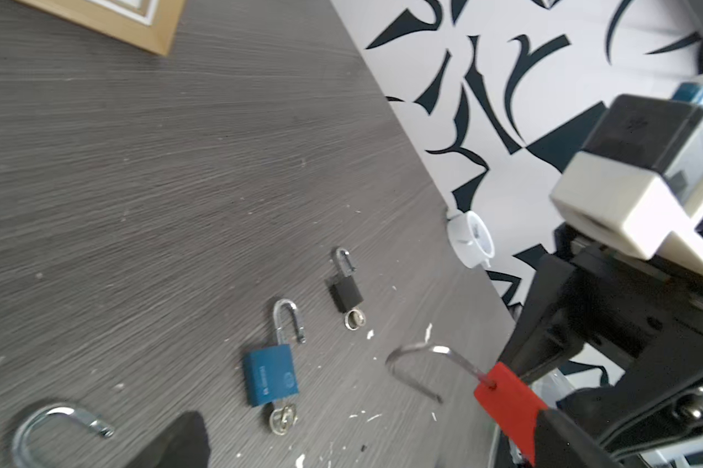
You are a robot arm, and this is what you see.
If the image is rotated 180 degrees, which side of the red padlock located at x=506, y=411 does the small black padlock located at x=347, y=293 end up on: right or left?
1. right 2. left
1
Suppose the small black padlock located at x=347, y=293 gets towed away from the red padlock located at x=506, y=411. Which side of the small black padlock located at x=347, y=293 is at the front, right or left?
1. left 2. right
1
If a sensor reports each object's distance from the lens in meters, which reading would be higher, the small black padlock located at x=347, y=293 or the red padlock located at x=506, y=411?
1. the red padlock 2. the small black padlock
2
